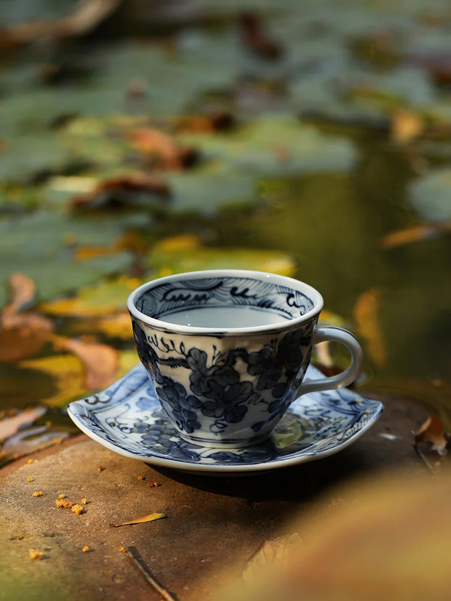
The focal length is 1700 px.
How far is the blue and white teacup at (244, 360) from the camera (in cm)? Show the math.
Opposite edges: (138, 355), (361, 355)
Real span ≈ 10.4 cm
Span in pixels = 361 − 138 = 223 px
Depth = focal length × real span ÷ span in pixels = 1700 × 10.4 ÷ 223 = 79.3 cm
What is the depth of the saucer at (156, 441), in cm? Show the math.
Opposite edges: (70, 403), (360, 437)
Real span ≈ 13.8 cm
Span in pixels = √((360 − 70)² + (437 − 403)²) = 292 px
Depth = focal length × real span ÷ span in pixels = 1700 × 13.8 ÷ 292 = 80.3 cm
